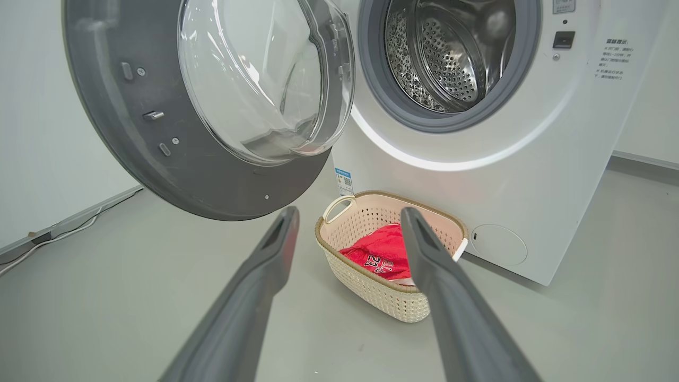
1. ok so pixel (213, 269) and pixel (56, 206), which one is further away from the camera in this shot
Pixel (56, 206).
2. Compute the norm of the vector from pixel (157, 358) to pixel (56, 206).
Around 81.6 cm.
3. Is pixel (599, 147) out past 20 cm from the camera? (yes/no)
Yes.
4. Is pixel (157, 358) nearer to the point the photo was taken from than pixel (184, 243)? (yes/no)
Yes.
